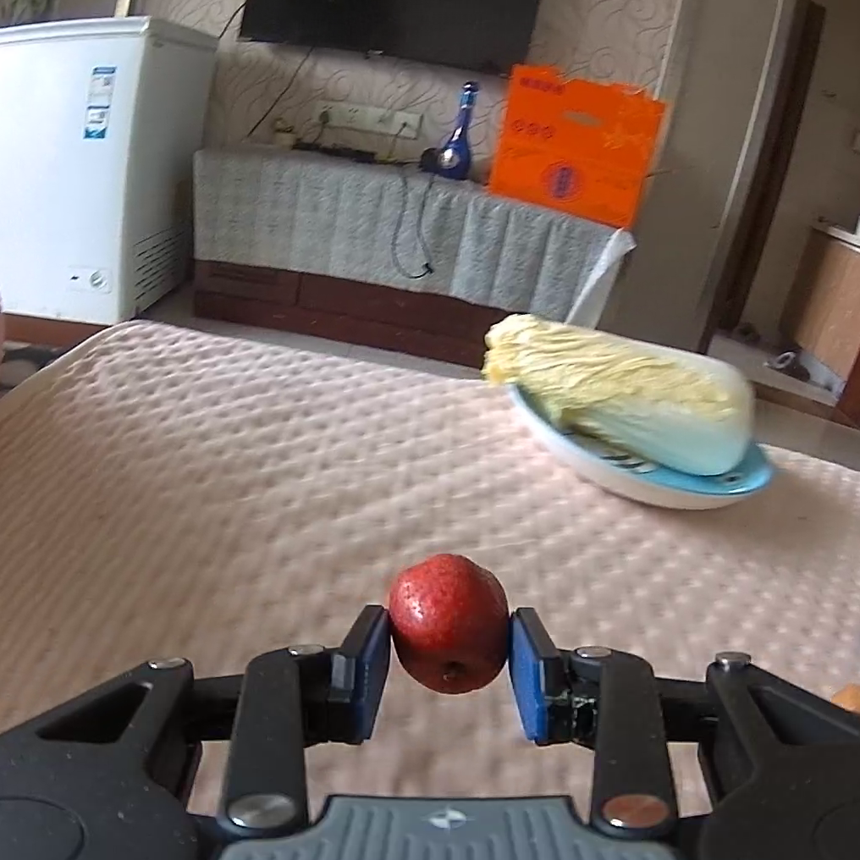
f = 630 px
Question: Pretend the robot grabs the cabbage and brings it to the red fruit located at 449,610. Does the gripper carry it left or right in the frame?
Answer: left

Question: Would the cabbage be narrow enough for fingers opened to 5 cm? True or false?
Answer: false

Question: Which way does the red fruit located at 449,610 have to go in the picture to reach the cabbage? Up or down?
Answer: up

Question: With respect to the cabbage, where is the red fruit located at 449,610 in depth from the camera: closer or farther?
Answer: closer

